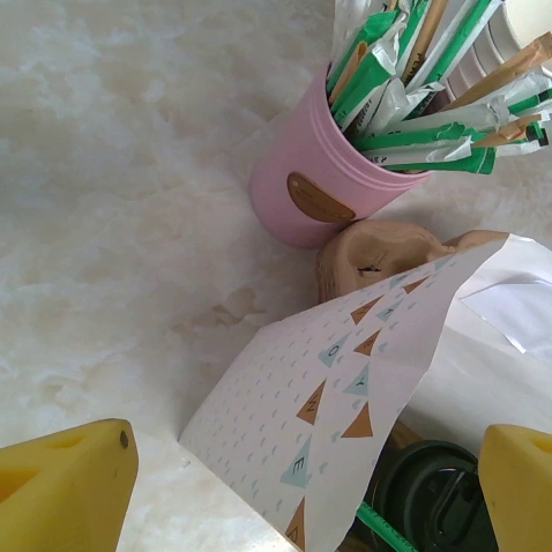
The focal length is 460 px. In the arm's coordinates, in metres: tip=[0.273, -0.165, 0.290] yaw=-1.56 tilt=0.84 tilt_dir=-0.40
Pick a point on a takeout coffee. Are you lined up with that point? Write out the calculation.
Takeout coffee: pixel (433, 494)
Where the gripper would land if lowered straight down: (153, 424)
Error right in the picture: about 0.152 m
Error up in the picture: about -0.039 m
Picture right, in the arm's axes = (cos(yaw), sin(yaw)) = (cos(-1.56), sin(-1.56)) = (0.011, -1.000)
Picture up, in the arm's axes = (-sin(yaw), cos(yaw)) = (1.000, 0.011)
Move = error right * picture right + error up * picture up = 0.152 * (0.011, -1.000) + (-0.039) * (1.000, 0.011) = (-0.037, -0.152) m
New position = tip + move = (0.273, -0.165) + (-0.037, -0.152) = (0.236, -0.317) m
Distance to move = sqrt((-0.037)^2 + (-0.152)^2) = 0.156 m
Lined up (within 0.02 m)? 0.156 >= 0.02, so no
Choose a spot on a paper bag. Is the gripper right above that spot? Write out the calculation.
Paper bag: pixel (336, 401)
Where the gripper would land if lowered straight down: (153, 424)
Error right in the picture: about 0.027 m
Error up in the picture: about 0.011 m
Picture right, in the arm's axes = (cos(yaw), sin(yaw)) = (cos(-1.56), sin(-1.56)) = (0.011, -1.000)
Picture up, in the arm's axes = (-sin(yaw), cos(yaw)) = (1.000, 0.011)
Move = error right * picture right + error up * picture up = 0.027 * (0.011, -1.000) + 0.011 * (1.000, 0.011) = (0.011, -0.027) m
New position = tip + move = (0.273, -0.165) + (0.011, -0.027) = (0.284, -0.192) m
Distance to move = sqrt(0.011^2 + (-0.027)^2) = 0.029 m
Lined up (within 0.02 m)? 0.029 >= 0.02, so no
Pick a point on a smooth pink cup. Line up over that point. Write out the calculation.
Smooth pink cup: pixel (313, 194)
Where the gripper would land if lowered straight down: (153, 424)
Error right in the picture: about 0.084 m
Error up in the picture: about 0.160 m
Picture right, in the arm's axes = (cos(yaw), sin(yaw)) = (cos(-1.56), sin(-1.56)) = (0.011, -1.000)
Picture up, in the arm's axes = (-sin(yaw), cos(yaw)) = (1.000, 0.011)
Move = error right * picture right + error up * picture up = 0.084 * (0.011, -1.000) + 0.160 * (1.000, 0.011) = (0.161, -0.082) m
New position = tip + move = (0.273, -0.165) + (0.161, -0.082) = (0.434, -0.247) m
Distance to move = sqrt(0.161^2 + (-0.082)^2) = 0.181 m
Lined up to begin with (within 0.02 m)? 0.181 >= 0.02, so no
